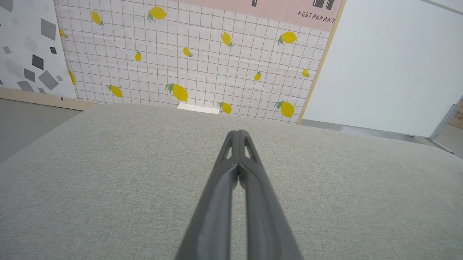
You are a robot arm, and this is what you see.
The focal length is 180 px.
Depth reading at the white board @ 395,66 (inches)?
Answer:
Roughly 39.1 inches
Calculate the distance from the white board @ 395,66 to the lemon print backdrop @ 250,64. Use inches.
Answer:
Roughly 34.6 inches
